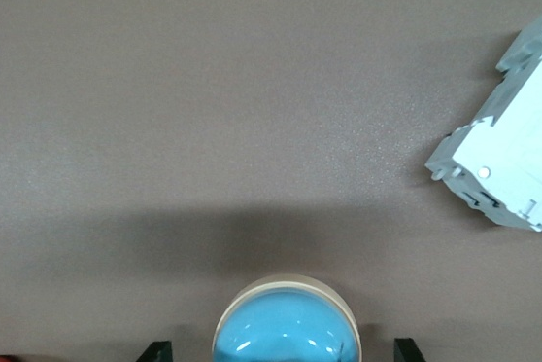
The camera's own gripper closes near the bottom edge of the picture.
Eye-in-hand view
> Describe the move, relative to the hand, that would put the fingertips at the white breaker.
(A) left by 89 millimetres; down by 80 millimetres; back by 26 millimetres (B) right by 89 millimetres; up by 80 millimetres; back by 26 millimetres (C) right by 89 millimetres; down by 80 millimetres; back by 26 millimetres (D) left by 89 millimetres; up by 80 millimetres; back by 26 millimetres
B
